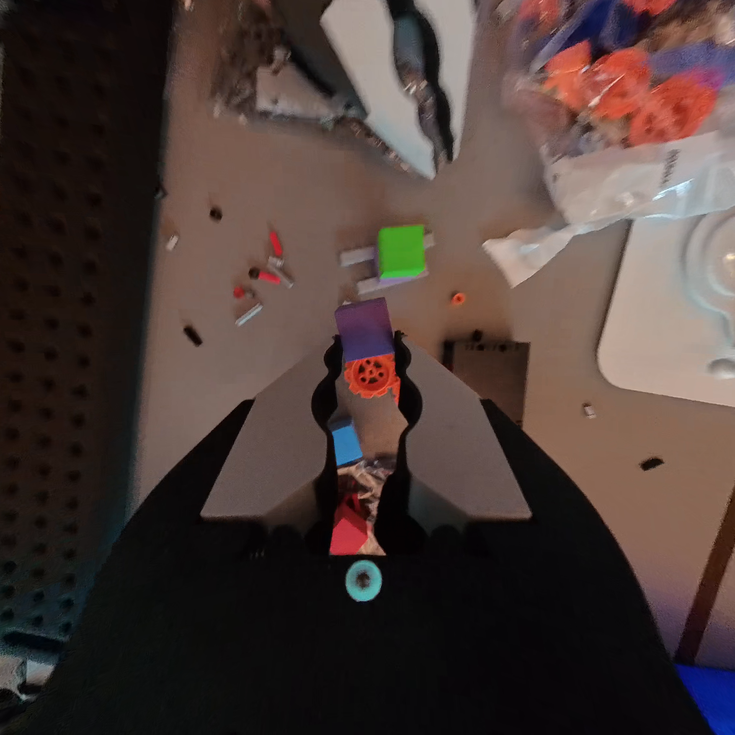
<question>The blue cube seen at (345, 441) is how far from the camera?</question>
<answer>22.9 centimeters</answer>
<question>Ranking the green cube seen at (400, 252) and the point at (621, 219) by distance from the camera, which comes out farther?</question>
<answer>The point at (621, 219)</answer>
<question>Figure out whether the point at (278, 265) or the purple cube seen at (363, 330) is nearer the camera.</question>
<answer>The purple cube seen at (363, 330)</answer>
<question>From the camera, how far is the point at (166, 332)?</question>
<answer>23.8 centimeters</answer>
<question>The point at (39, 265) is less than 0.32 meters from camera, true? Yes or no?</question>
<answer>Yes</answer>
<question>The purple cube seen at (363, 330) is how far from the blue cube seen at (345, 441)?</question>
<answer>11.2 centimeters</answer>
